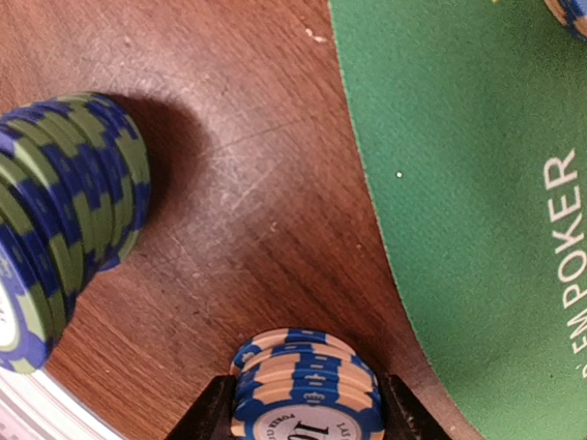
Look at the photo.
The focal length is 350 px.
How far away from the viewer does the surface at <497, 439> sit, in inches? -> ~4.0 inches.
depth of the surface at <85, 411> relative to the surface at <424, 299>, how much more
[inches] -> ~1.6 inches.
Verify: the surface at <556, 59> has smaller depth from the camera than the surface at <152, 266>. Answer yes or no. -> Yes.
